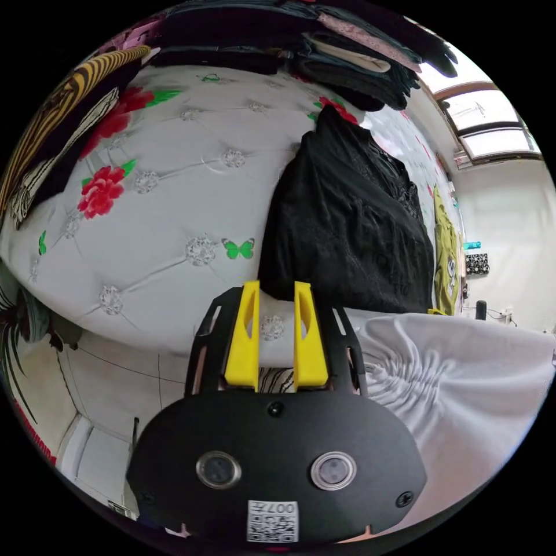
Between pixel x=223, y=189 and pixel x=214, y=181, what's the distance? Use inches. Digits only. 0.6
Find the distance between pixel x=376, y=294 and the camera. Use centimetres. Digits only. 23.0
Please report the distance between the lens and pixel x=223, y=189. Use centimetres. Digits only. 15.4
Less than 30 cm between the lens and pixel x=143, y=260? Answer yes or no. Yes
